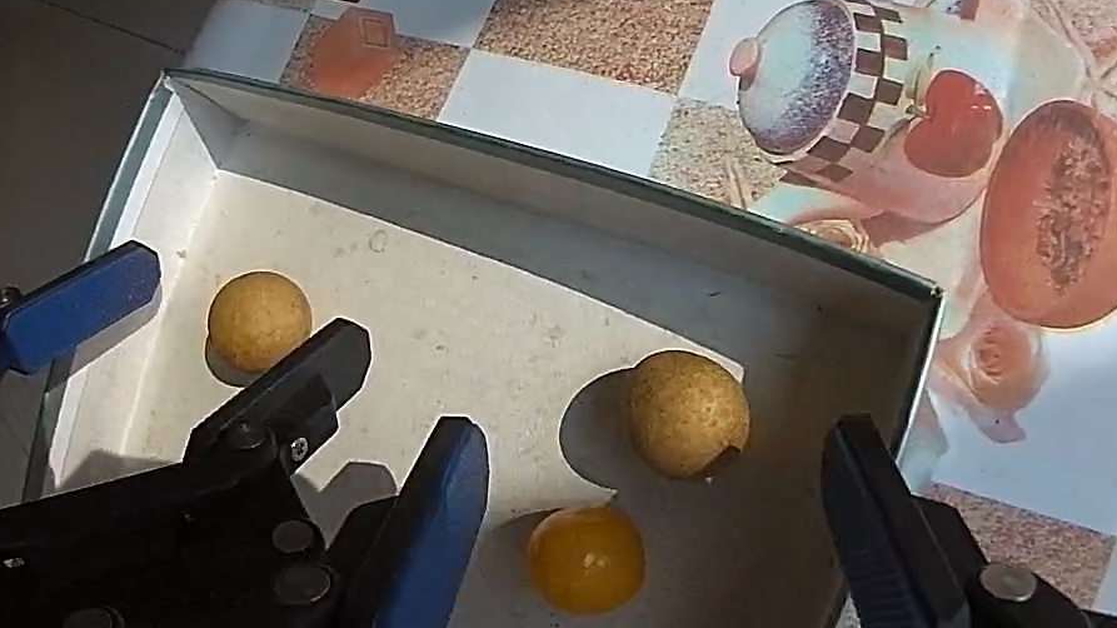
- What's the minimum gripper opening that fits around the tan round fruit at (687, 405) in cm?
- 2.3 centimeters
- Estimate the camera's range to the tray at (507, 282). [cm]
- 17.9 centimeters
